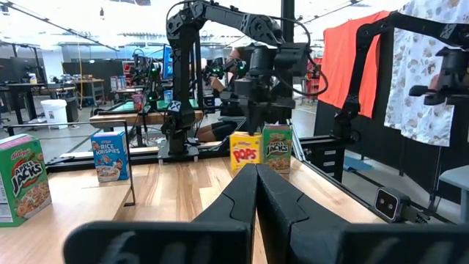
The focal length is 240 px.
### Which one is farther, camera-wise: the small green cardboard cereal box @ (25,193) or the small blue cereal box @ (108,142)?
small blue cereal box

